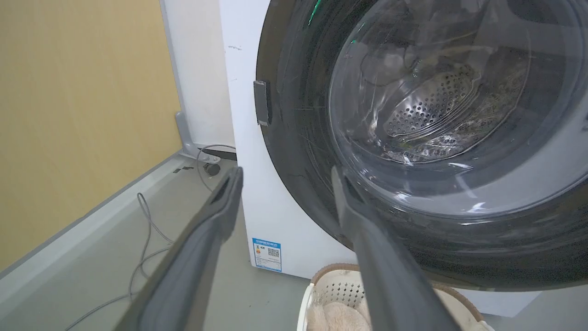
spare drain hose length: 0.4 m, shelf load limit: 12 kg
Operator: What's the camera's distance to the spot at pixel (347,73)? Reply in plain English.
Robot: It's about 31.5 cm away.
Operator: How far away does the yellow wall at (69,115) sit from the point where this was shot? Reply in plain English.
Robot: 58.4 cm.
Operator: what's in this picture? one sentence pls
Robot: A gripper's two fingers point toward a white front-loading washing machine with a dark-rimmed round door, with a basket holding some fabric on the floor below and a tan panel to the left.
Operator: Please verify whether the lens is less than 40 cm from the spot at pixel (170,72). (Y/N)
Robot: N.
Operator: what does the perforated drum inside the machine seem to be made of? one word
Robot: Metal
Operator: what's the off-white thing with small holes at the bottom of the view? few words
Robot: a laundry basket
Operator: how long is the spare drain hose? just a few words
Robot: 0.4 m
